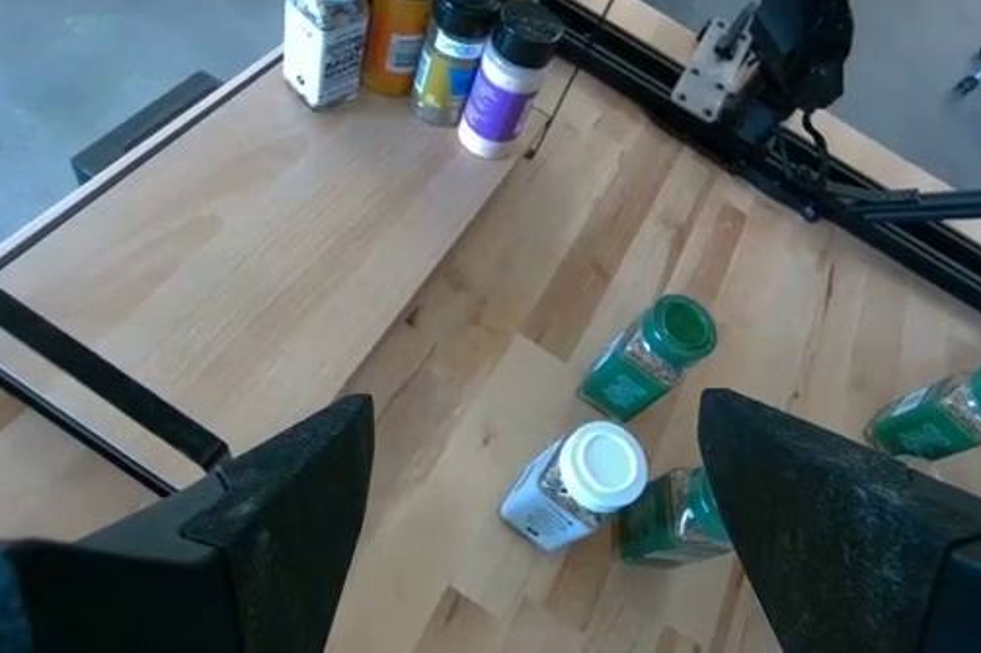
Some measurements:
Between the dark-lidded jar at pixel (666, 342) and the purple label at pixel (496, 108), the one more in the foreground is the dark-lidded jar.
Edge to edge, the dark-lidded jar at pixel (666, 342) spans 1.8 inches.
